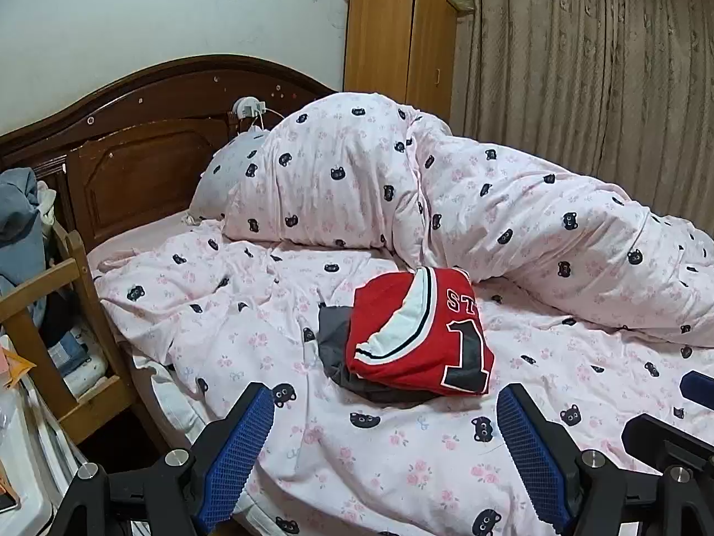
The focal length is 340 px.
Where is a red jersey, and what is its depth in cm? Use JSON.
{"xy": [415, 330], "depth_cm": 41.3}
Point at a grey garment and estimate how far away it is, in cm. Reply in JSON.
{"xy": [332, 335], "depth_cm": 44.7}
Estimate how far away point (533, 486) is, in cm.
8.4
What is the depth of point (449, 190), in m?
0.665
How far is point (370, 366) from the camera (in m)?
0.358
